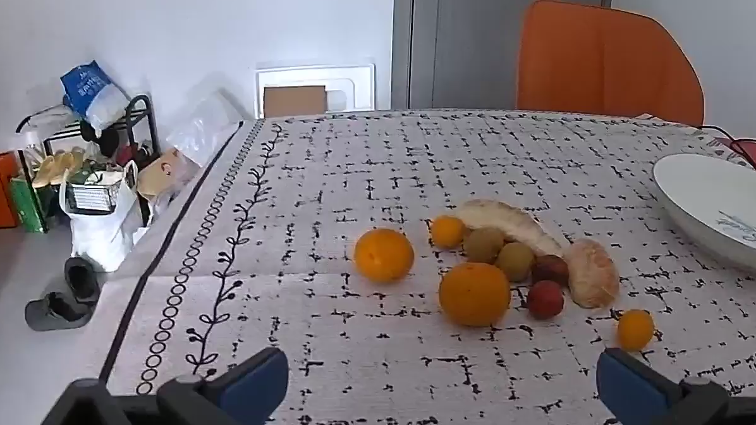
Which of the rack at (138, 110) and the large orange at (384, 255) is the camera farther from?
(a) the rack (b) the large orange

a

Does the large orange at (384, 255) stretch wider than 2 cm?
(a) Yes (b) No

a

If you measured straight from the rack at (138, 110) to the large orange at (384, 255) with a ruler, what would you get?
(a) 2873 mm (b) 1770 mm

b

